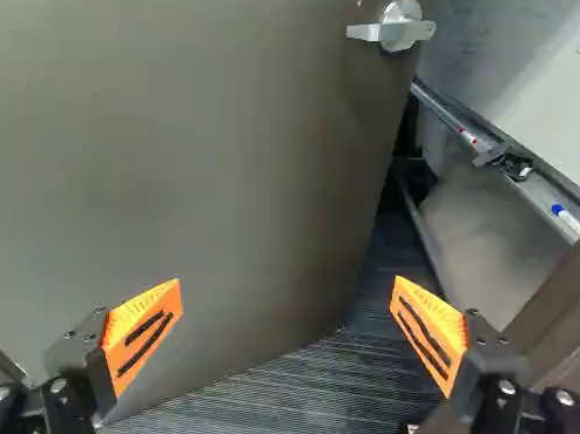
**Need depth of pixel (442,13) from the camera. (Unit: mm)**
1408 mm from the camera.

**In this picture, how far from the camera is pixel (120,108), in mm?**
Looks like 403 mm.

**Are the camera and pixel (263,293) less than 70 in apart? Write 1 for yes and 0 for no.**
1

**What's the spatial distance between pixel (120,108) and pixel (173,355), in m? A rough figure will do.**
Close to 0.67 m.

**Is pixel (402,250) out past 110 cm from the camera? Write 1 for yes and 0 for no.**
1

